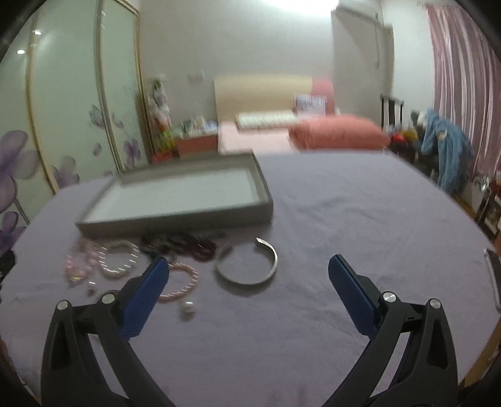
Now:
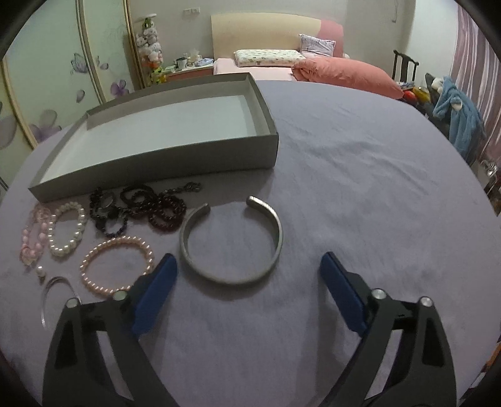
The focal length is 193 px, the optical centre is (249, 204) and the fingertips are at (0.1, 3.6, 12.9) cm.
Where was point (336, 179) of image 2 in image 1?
[314, 226]
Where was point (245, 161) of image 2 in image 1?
[251, 218]
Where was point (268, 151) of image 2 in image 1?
[267, 212]
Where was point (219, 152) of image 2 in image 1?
[236, 215]
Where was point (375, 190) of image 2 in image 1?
[343, 229]
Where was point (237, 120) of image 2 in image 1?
[244, 188]
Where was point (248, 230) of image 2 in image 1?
[257, 259]
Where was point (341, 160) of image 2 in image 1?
[320, 213]
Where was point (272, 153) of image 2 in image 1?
[269, 213]
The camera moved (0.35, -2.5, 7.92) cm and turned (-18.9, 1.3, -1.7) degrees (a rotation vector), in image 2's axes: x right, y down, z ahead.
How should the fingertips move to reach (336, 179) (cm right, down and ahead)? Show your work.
Match in image 1: (314, 226)
Lens distortion: too large to triangulate
Depth ≈ 14.4 cm
Right of the camera ≈ 7.0 cm
Down from the camera ≈ -2.0 cm
From the fingertips = (right, down, depth) - fingertips = (7.0, -2.0, 14.4) - (0.1, 3.6, 12.9) = (6.9, -5.6, 1.5) cm
Between the fingers? no
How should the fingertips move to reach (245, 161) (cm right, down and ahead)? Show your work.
Match in image 1: (251, 218)
Lens distortion: small
With the camera's turn undone = (251, 218) rotated by (18.9, -1.3, 1.7) degrees = (247, 153)
Parallax in y = 153 - 161 = -8 px, too small to triangulate
Depth ≈ 14.5 cm
Right of the camera = (x - centre x) × depth / focal length = (245 - 249) × 14.5 / 193 = -0.3 cm
Down from the camera = (y - centre y) × depth / focal length = (161 - 204) × 14.5 / 193 = -3.2 cm
From the fingertips = (right, down, depth) - fingertips = (-0.3, -3.2, 14.5) - (0.1, 3.6, 12.9) = (-0.4, -6.8, 1.6) cm
Between the fingers? no
